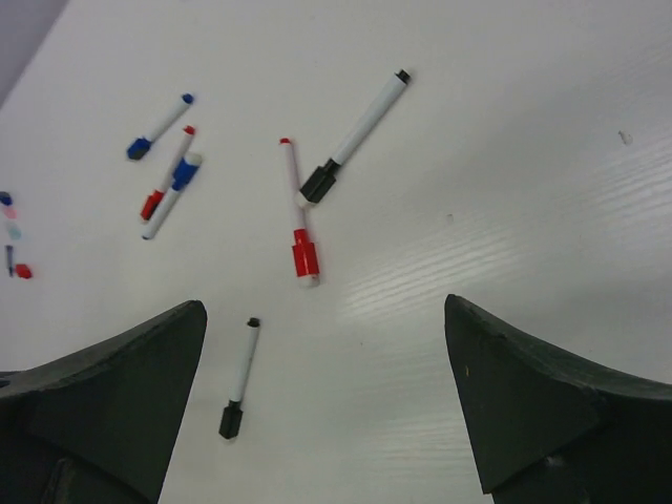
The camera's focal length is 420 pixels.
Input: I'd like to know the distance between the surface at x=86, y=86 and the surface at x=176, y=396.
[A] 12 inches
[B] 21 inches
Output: [B]
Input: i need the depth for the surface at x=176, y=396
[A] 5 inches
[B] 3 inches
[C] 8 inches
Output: [A]
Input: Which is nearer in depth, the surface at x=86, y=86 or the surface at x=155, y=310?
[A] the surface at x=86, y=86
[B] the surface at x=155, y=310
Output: [B]
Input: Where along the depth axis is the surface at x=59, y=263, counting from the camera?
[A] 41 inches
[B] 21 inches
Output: [B]
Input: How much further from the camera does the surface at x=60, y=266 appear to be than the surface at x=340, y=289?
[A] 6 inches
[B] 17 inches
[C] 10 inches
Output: [C]
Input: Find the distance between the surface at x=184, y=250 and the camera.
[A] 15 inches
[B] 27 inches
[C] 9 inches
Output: [A]
